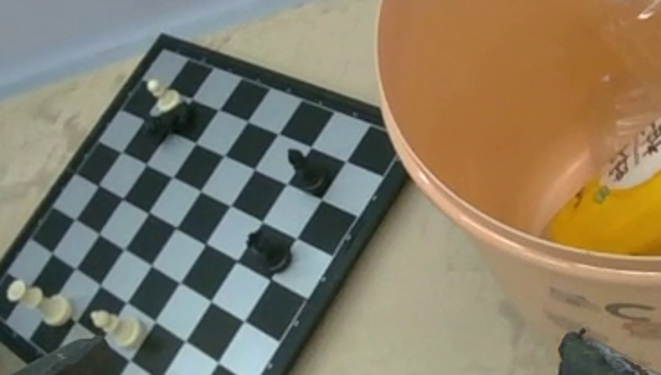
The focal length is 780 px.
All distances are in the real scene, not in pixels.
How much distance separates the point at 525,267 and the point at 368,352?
0.267 meters

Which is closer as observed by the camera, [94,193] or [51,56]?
[94,193]

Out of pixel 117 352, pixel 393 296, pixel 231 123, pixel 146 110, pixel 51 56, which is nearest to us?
pixel 393 296

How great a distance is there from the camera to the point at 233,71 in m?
0.700

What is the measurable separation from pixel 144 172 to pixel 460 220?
0.445 m

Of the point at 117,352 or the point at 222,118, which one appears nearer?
the point at 117,352

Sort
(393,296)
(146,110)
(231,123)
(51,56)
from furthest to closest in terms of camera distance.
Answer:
(51,56)
(146,110)
(231,123)
(393,296)

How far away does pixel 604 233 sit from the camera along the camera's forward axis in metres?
0.383

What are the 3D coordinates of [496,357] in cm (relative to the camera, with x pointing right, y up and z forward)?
(10.8, -11.2, 50.5)

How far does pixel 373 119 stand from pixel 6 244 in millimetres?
381

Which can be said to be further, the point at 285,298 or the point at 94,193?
the point at 94,193

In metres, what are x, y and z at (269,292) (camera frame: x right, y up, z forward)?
(-0.045, -0.078, 0.574)

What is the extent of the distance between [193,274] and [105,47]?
320 millimetres

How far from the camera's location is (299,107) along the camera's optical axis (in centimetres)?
64.9

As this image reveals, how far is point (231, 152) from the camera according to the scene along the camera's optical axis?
0.655 meters

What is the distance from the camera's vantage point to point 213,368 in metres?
0.561

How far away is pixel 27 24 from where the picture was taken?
80.1cm

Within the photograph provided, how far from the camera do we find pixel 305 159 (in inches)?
23.95

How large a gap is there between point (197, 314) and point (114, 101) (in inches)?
10.08

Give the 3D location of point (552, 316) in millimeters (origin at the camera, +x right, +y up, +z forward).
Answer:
(101, -59, 354)

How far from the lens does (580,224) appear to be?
395mm

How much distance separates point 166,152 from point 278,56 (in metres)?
0.132

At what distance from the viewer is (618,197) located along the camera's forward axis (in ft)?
1.240
